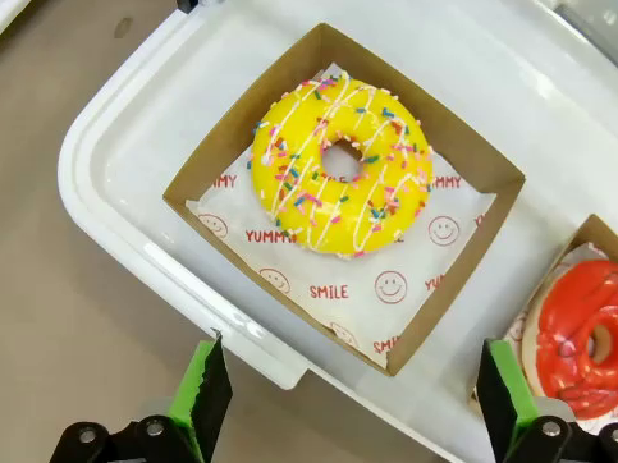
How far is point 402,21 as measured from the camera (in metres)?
0.270

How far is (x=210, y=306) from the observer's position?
0.718 ft

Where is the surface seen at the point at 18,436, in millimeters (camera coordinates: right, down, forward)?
(-181, 126, 227)

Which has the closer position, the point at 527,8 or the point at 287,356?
the point at 287,356

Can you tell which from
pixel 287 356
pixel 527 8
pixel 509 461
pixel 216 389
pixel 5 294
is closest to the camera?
pixel 509 461

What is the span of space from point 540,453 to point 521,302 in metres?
0.188

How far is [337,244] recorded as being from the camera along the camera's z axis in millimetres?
220

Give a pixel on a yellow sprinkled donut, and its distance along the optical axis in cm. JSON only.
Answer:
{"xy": [340, 164], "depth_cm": 24.6}

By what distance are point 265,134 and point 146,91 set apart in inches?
3.00

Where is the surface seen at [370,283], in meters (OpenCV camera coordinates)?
(0.031, 0.027, 0.235)

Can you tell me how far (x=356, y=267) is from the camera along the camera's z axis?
0.237 metres

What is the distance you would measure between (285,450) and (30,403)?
0.513 feet

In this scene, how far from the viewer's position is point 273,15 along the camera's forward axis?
26.1 centimetres

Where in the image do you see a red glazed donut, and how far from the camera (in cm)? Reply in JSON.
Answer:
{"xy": [594, 337], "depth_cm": 22.8}

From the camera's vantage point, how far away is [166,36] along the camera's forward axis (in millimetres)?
236

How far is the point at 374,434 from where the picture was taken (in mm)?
241

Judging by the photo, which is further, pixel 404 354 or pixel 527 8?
pixel 527 8

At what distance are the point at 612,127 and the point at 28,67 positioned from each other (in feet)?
1.328

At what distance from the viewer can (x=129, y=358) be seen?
0.239 meters
